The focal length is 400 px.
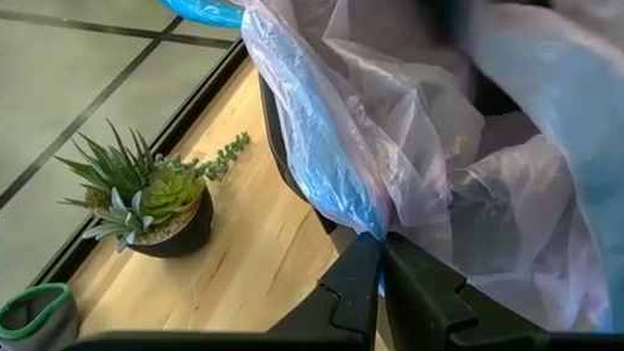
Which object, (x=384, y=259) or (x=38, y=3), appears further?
(x=38, y=3)

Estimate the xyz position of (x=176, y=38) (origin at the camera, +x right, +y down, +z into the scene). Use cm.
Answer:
(-78.9, -80.0, 237.6)

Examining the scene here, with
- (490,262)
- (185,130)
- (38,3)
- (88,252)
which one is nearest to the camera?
(490,262)

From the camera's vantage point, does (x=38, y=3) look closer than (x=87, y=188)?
No

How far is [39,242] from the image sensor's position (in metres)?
1.652

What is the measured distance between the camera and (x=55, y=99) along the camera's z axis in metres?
2.256

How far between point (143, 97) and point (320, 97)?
219.5cm

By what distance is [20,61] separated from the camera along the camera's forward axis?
2583 mm

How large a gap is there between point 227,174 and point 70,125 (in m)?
1.958

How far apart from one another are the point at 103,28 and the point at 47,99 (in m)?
0.645

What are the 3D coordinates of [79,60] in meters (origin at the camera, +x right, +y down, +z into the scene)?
(-1.383, -0.686, 2.456)

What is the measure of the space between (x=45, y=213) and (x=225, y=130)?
5.179ft

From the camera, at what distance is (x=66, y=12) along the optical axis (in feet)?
9.414

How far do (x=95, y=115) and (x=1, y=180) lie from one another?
0.504m

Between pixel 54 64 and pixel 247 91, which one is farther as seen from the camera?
pixel 54 64

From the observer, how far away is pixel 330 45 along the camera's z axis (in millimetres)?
127

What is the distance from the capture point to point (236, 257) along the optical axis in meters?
0.429

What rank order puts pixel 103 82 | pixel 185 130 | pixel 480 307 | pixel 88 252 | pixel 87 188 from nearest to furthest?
pixel 480 307 < pixel 87 188 < pixel 88 252 < pixel 185 130 < pixel 103 82

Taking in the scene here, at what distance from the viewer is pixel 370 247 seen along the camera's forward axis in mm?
91

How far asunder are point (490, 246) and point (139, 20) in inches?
114.85

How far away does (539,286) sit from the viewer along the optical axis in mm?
123

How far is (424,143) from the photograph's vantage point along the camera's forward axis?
0.360 feet

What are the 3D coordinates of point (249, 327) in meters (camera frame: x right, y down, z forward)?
(-0.059, 0.145, 0.380)
